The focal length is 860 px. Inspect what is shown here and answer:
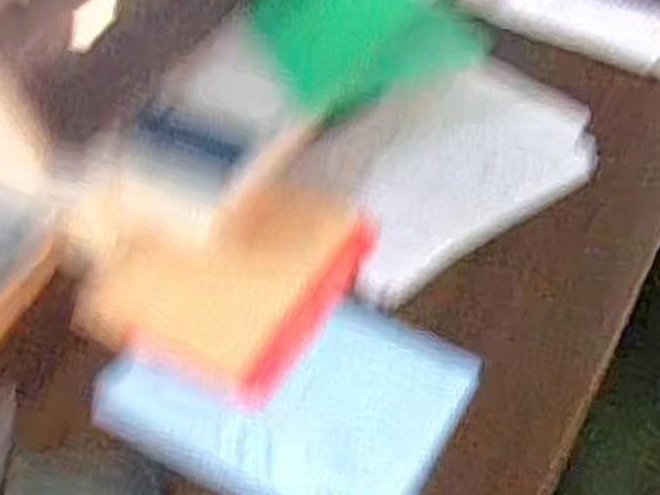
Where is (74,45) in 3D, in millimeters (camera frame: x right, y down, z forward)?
(-187, -148, 634)

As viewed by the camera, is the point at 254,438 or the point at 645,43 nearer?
the point at 254,438

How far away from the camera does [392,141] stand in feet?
2.11

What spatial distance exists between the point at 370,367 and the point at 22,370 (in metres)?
0.21

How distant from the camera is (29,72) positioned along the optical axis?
0.63 meters

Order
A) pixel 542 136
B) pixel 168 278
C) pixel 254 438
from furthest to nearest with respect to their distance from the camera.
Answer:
pixel 542 136
pixel 168 278
pixel 254 438

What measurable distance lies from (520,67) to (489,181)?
0.12 meters

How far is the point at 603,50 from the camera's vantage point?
707 millimetres

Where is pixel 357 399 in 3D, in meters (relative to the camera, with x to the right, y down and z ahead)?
(0.016, 0.090, 0.507)

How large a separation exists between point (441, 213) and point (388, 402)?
16.1cm

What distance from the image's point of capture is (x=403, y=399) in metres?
0.51

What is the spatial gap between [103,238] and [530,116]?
0.33 meters

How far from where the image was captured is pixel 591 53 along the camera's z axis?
706 mm

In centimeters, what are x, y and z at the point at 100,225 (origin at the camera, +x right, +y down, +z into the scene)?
(-14.9, -1.4, 56.2)

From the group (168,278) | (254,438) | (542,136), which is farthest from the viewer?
(542,136)

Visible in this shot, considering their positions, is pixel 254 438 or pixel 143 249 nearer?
pixel 254 438

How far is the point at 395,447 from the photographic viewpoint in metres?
0.49

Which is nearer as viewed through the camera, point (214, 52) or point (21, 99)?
point (21, 99)

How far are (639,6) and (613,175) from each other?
19.9 centimetres

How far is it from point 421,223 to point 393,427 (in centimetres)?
16.5

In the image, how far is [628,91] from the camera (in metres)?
0.67

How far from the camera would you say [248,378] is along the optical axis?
529mm

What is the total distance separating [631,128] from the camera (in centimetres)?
64.4
